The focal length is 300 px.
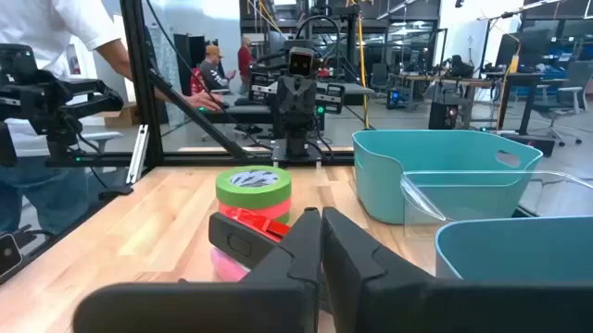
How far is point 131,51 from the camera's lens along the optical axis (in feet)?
2.21

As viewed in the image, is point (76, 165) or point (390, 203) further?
point (76, 165)

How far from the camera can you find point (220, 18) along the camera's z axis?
4794 millimetres

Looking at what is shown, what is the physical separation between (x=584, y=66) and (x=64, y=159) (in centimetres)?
496.2

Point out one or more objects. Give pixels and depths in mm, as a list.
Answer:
- tape (254,188): 452 mm

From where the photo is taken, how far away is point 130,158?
0.78 meters

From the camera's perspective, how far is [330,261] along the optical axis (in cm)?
8.7

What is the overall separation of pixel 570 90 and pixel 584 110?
0.968ft

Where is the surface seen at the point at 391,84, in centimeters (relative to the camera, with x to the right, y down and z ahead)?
(161.6, -140.8, 500.5)

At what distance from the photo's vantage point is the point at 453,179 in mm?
490

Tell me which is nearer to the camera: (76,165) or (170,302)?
(170,302)

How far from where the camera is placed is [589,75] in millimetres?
3495

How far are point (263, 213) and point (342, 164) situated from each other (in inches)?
14.87

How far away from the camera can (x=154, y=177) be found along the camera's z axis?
0.71 meters

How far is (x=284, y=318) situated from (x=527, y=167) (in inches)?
22.06

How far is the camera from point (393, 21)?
4.84 metres

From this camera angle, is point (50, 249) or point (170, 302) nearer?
point (170, 302)

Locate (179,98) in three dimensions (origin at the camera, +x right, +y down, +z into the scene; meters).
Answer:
(-0.279, -0.171, 0.726)
